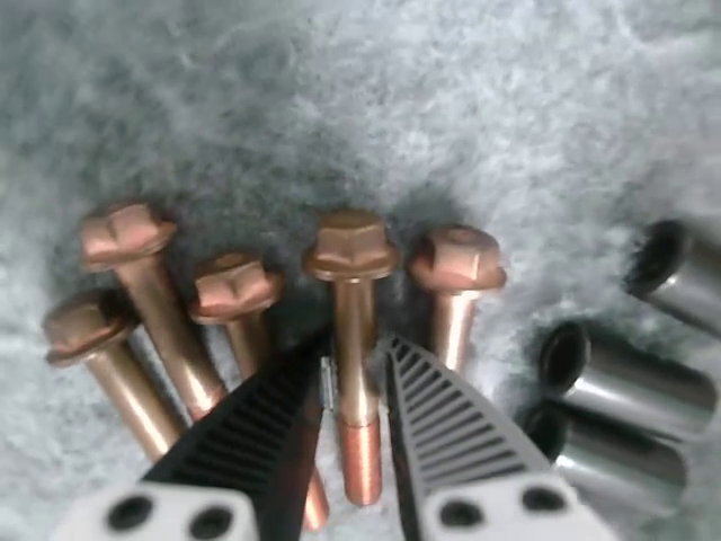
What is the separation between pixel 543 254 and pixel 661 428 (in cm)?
4.7

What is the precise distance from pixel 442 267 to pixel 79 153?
0.254 ft

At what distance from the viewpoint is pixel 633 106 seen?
10.6cm

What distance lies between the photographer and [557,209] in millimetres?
112

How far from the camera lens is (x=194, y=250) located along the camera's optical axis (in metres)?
0.112

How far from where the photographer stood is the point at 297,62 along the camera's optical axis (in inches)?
3.95

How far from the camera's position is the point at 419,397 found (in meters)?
0.100

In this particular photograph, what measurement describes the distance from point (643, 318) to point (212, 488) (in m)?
0.102

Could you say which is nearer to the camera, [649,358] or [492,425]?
[492,425]

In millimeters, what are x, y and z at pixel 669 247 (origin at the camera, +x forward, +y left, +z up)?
(105, -64, 5)

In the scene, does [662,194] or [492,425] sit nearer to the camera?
[492,425]

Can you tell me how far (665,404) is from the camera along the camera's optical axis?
0.112m

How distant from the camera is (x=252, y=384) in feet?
0.340

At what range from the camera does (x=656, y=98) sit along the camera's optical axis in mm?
105

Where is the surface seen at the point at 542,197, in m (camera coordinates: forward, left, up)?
(0.111, -0.040, 0.016)

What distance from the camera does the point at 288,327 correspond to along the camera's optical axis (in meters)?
0.119

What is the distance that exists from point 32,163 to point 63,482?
0.262ft

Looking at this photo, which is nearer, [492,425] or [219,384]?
[492,425]

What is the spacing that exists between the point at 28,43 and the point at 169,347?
0.215ft

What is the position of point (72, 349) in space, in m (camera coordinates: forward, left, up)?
(0.104, 0.059, -0.016)

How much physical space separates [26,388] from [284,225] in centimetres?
7.4
